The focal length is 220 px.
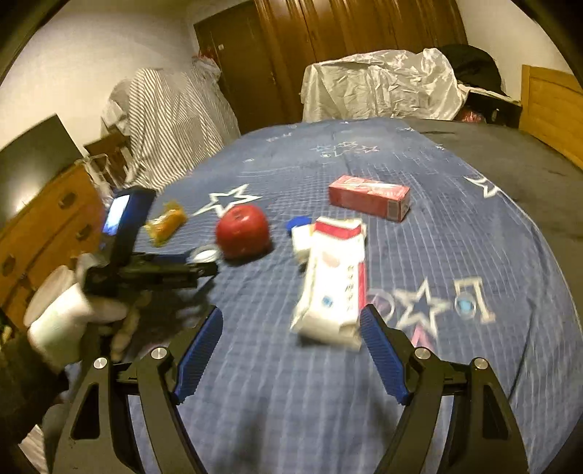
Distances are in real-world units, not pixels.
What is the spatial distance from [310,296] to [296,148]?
62.0 cm

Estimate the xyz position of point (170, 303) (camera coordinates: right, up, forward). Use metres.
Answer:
(-0.150, -0.067, 0.247)

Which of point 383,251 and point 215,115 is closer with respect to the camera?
point 383,251

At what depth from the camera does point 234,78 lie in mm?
1962

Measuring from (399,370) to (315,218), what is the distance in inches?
11.35

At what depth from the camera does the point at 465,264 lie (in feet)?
0.66

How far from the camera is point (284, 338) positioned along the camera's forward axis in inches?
7.27

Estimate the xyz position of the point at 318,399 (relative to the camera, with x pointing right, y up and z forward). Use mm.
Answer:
(21, -109, 137)

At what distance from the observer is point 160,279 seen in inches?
7.23

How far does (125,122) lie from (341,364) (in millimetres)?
1804

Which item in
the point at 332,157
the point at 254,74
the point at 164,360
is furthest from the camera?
the point at 254,74

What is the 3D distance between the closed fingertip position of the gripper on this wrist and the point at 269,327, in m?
0.08

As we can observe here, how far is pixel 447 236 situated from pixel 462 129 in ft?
3.14

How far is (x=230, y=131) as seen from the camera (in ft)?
6.33

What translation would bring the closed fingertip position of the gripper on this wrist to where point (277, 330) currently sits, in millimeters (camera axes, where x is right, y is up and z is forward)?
(-13, -36, 64)

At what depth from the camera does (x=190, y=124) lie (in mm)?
1337

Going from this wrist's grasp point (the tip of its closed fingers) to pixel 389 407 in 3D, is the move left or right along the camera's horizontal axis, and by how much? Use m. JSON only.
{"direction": "right", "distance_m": 0.070}

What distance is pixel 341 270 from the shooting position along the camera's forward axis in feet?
0.64

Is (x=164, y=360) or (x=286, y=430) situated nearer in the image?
(x=164, y=360)

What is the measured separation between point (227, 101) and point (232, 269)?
2412 mm

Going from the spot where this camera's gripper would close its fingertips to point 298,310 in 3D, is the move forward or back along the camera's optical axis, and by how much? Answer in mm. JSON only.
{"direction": "forward", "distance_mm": 39}

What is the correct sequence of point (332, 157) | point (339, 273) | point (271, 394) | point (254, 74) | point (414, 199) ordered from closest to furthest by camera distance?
point (271, 394) → point (339, 273) → point (414, 199) → point (332, 157) → point (254, 74)

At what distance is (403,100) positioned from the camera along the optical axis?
104.3cm

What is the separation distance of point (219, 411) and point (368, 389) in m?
0.12

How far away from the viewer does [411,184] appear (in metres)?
0.36

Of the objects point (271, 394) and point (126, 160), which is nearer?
point (271, 394)

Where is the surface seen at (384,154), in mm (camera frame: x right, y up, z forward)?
(246, 250, 514)
